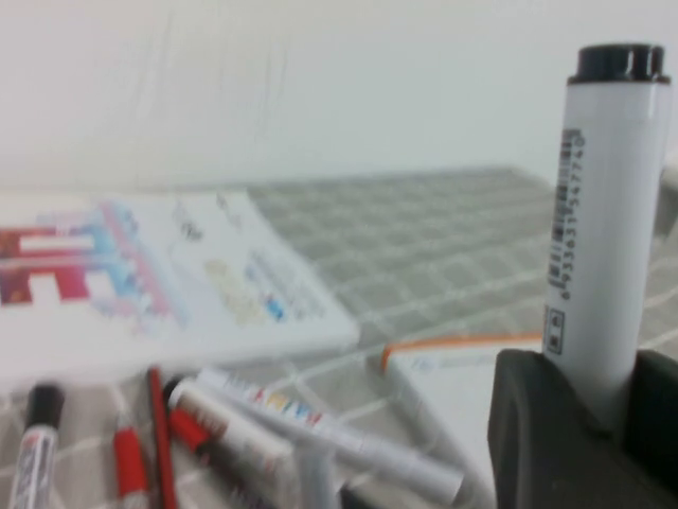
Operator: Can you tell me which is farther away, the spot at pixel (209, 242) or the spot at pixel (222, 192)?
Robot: the spot at pixel (222, 192)
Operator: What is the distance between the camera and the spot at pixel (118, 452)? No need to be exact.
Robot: 295 mm
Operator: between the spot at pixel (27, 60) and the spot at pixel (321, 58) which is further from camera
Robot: the spot at pixel (321, 58)
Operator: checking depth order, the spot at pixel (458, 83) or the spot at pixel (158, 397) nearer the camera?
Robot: the spot at pixel (158, 397)
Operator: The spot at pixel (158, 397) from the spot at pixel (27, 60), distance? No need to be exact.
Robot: 280 mm
